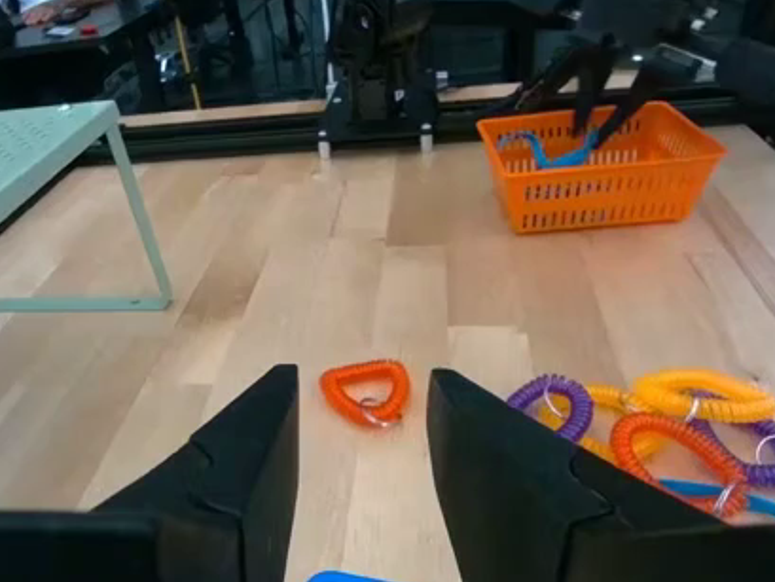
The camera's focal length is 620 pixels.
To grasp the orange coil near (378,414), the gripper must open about 4.8 cm.
